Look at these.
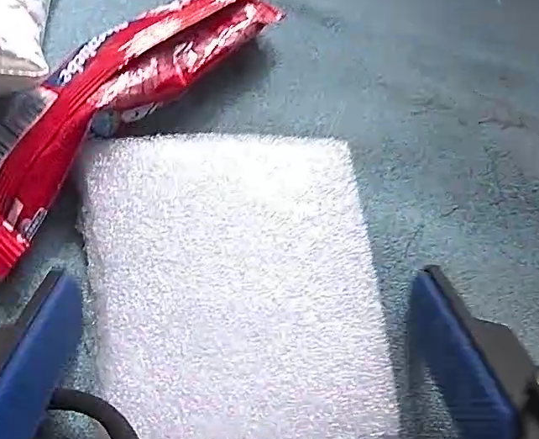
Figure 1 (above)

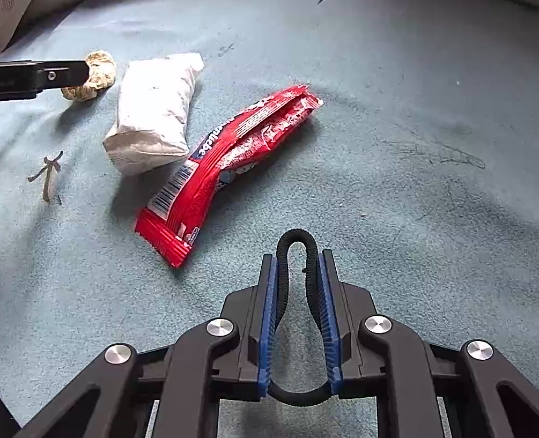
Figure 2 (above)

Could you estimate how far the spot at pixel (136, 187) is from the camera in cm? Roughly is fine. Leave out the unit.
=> 18
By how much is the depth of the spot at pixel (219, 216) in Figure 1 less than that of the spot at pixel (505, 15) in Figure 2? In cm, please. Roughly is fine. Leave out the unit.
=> 11
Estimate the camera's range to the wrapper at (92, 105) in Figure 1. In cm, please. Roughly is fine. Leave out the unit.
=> 13
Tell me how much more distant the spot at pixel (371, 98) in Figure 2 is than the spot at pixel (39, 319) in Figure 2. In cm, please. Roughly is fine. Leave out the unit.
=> 4
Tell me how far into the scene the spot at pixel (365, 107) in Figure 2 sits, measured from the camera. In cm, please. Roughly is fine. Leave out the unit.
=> 19
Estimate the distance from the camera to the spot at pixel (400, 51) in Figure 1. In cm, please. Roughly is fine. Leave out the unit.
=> 17
